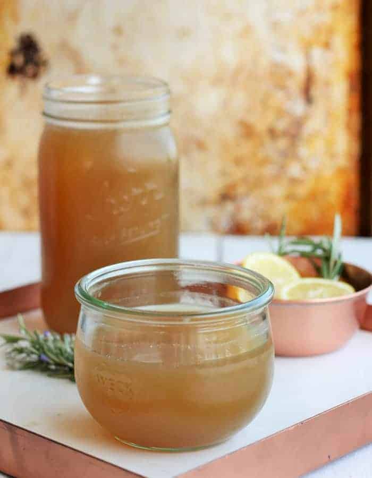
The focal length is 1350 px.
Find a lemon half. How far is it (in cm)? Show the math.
Pixel: (314, 289)
Opposite edges: (280, 291), (353, 287)
Span in pixels = √((353 − 280)² + (291 − 287)²) = 73 px
Real span ≈ 4.9 cm
Distance = focal length × real span ÷ span in pixels = 1350 × 4.9 ÷ 73 = 90.6 cm
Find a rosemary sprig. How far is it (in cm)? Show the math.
Pixel: (315, 250)
Opposite edges: (278, 237), (341, 258)
Span in pixels = √((341 − 278)² + (258 − 237)²) = 66 px
Real span ≈ 4.8 cm
Distance = focal length × real span ÷ span in pixels = 1350 × 4.8 ÷ 66 = 98.2 cm
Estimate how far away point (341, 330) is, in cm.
88.8
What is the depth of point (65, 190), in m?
0.917
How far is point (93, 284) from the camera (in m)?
0.797
